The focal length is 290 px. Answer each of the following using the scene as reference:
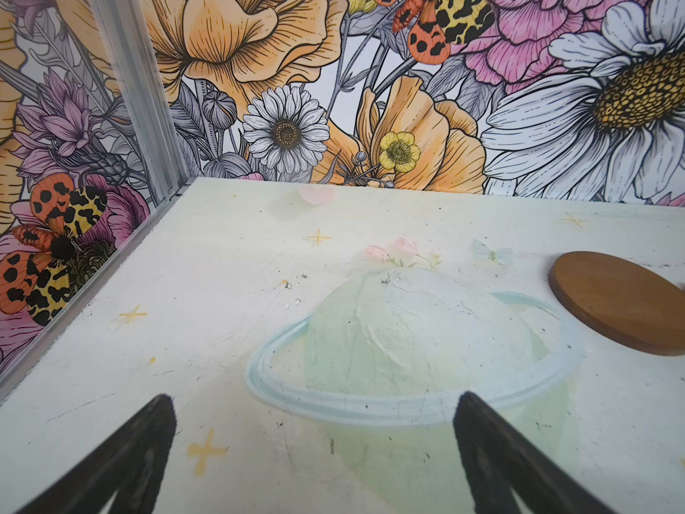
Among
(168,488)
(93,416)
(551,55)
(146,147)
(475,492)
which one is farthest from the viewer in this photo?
(146,147)

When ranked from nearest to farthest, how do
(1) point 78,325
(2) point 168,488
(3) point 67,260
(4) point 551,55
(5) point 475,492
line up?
(5) point 475,492, (2) point 168,488, (1) point 78,325, (3) point 67,260, (4) point 551,55

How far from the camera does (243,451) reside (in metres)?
0.178

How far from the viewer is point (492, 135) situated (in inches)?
16.27

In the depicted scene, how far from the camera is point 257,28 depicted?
341 mm

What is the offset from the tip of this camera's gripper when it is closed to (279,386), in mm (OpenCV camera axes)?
(-37, 40, 114)

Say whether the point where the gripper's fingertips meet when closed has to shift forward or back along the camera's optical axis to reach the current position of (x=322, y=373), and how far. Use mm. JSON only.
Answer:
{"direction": "forward", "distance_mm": 123}

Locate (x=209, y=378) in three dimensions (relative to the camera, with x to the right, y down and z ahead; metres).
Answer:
(-0.100, 0.084, 0.208)

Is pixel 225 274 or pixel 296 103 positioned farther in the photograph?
pixel 296 103

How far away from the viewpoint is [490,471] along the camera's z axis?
0.284ft

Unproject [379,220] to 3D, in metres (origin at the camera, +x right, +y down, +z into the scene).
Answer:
(0.044, -0.044, 0.373)

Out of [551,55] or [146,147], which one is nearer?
[551,55]

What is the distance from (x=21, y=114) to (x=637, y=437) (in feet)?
1.751

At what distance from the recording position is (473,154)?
0.430 meters

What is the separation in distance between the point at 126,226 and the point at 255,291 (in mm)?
253

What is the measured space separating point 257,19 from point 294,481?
0.433m

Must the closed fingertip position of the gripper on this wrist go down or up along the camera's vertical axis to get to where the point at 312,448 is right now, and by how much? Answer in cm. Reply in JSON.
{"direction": "down", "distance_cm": 6.4}

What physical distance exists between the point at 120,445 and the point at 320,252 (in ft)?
0.837

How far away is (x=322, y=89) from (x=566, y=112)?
315 mm

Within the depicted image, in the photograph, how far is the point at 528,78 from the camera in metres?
0.370

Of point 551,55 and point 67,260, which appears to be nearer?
point 67,260

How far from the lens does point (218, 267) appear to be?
0.290 metres

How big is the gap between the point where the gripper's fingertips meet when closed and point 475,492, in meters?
0.059

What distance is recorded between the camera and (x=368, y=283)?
11.29 inches

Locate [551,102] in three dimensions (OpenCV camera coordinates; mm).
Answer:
(261, -184, 387)

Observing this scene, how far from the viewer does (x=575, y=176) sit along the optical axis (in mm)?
447

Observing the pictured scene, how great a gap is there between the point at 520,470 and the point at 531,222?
381 mm
